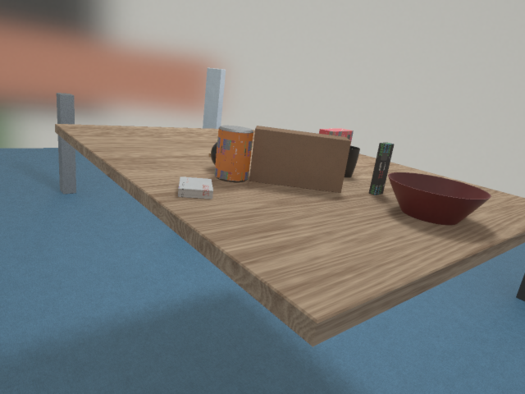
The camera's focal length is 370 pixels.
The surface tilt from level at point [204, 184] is 0°.
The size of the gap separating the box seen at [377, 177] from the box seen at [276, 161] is 67 millimetres.
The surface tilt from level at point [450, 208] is 59°.
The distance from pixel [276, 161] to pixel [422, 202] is 299 millimetres.
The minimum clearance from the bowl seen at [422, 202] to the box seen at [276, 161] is 88 millimetres.
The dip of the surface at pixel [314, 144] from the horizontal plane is 90°.
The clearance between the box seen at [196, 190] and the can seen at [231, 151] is 55 millimetres.
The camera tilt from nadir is 73°.
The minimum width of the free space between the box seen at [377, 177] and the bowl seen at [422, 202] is 36 millimetres.
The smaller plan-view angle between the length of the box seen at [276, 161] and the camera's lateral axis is 2°.
